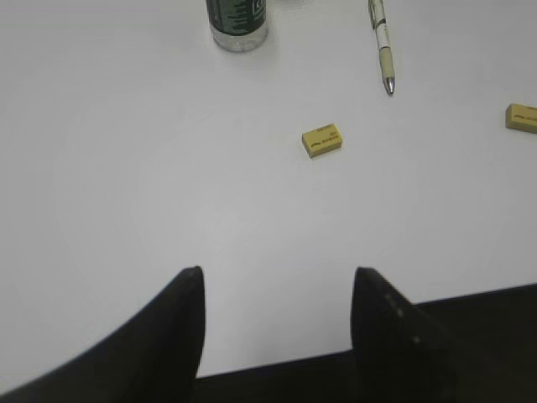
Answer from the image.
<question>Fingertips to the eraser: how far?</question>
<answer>26.6 centimetres</answer>
